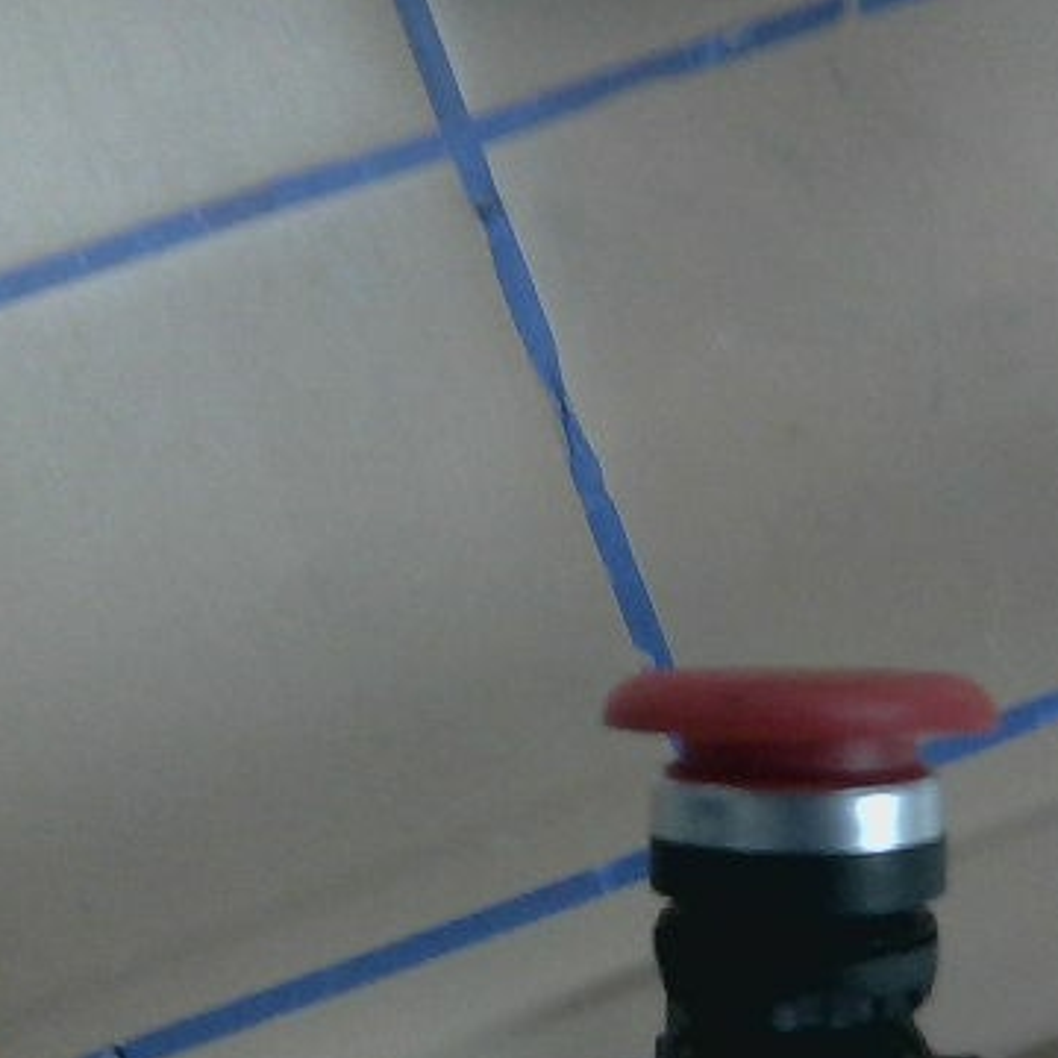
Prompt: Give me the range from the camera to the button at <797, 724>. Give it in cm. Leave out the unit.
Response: 13.4

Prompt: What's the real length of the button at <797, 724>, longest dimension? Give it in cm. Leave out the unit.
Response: 3.9

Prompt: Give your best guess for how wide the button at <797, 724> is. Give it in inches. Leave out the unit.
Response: 0.5

